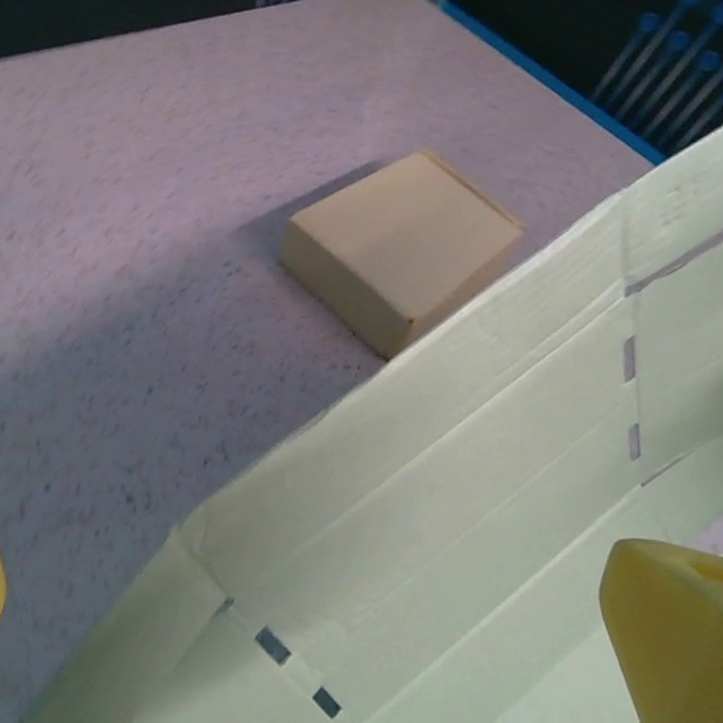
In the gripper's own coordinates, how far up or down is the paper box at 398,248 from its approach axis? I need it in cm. You'd move 5.4 centimetres down.
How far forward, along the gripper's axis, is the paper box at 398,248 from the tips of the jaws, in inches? 12.5 inches more.
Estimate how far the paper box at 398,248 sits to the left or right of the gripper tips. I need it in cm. 6.2 centimetres to the right, roughly.
